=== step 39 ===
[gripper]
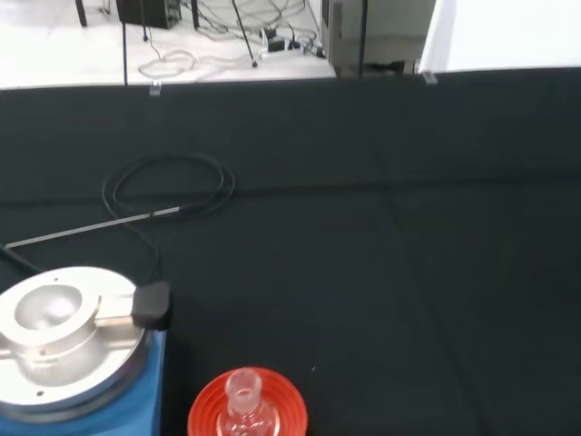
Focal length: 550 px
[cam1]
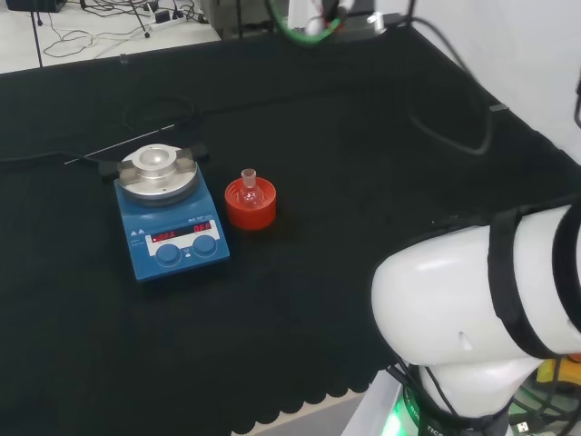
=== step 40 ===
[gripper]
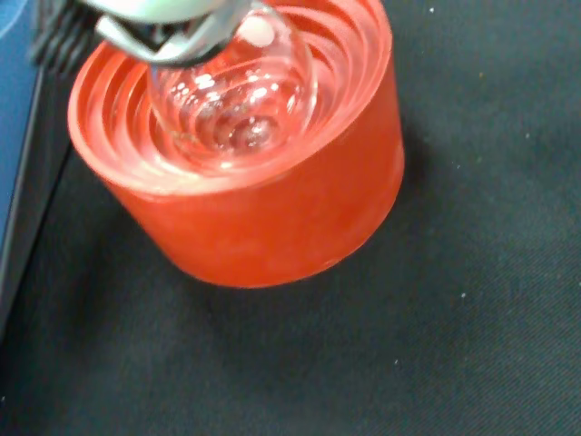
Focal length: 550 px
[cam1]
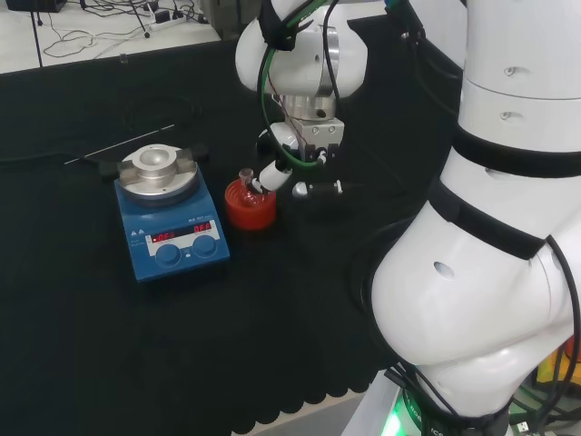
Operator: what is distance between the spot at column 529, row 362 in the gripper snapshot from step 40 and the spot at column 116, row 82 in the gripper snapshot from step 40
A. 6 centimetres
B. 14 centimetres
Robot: B
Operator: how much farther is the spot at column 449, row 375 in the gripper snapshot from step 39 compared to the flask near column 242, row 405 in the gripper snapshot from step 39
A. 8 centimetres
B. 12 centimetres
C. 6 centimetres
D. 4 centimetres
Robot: B
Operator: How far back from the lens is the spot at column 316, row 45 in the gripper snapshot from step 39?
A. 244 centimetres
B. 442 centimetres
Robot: A
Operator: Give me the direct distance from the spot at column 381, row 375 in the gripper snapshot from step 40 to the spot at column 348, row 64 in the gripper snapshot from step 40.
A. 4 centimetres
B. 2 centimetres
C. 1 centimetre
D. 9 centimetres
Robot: D
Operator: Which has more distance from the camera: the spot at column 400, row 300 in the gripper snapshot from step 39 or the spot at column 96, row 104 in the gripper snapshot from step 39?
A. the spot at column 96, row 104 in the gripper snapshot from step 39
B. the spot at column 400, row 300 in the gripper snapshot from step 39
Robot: A
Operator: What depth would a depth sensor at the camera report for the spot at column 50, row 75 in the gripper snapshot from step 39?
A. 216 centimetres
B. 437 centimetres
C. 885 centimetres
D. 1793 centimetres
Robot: A
